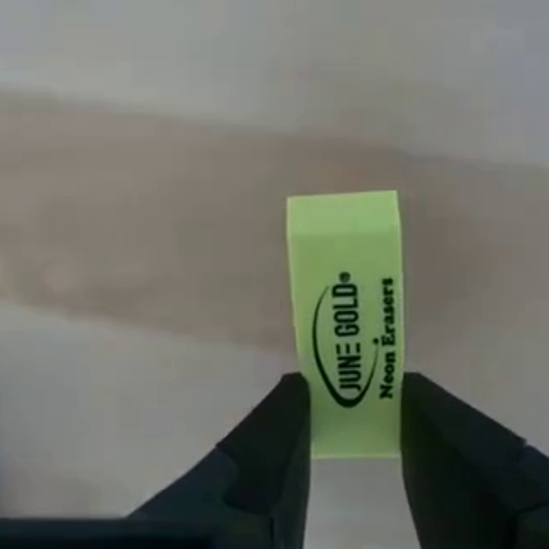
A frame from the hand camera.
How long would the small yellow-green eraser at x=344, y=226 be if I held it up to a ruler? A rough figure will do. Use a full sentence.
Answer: A ruler laid along the small yellow-green eraser at x=344, y=226 would read about 5 cm.
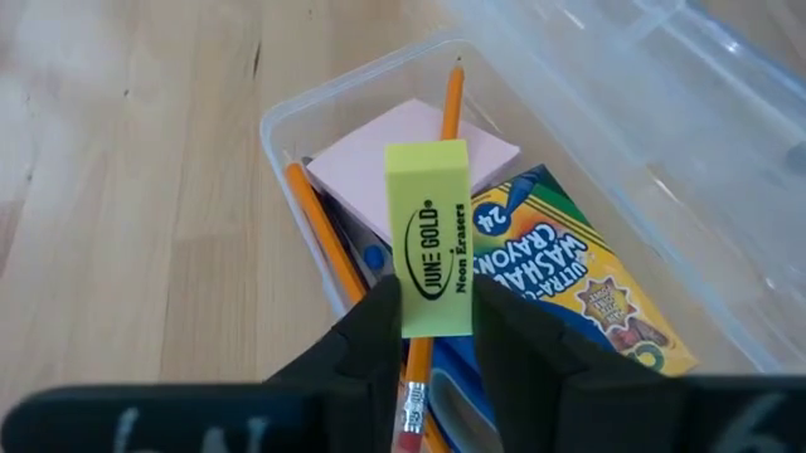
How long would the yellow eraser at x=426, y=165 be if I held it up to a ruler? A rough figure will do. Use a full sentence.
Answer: A ruler laid along the yellow eraser at x=426, y=165 would read about 5 cm.
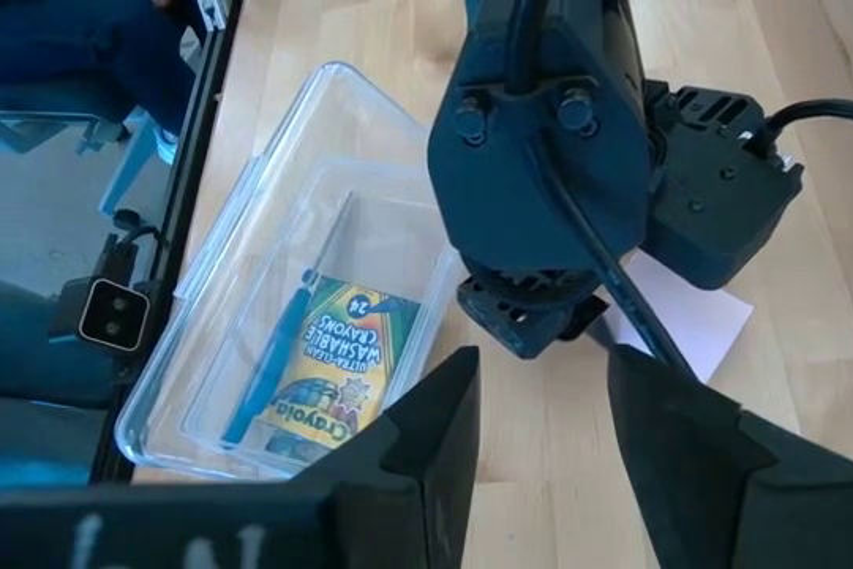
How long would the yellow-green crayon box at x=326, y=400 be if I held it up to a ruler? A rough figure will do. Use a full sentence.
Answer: A ruler laid along the yellow-green crayon box at x=326, y=400 would read about 11 cm.
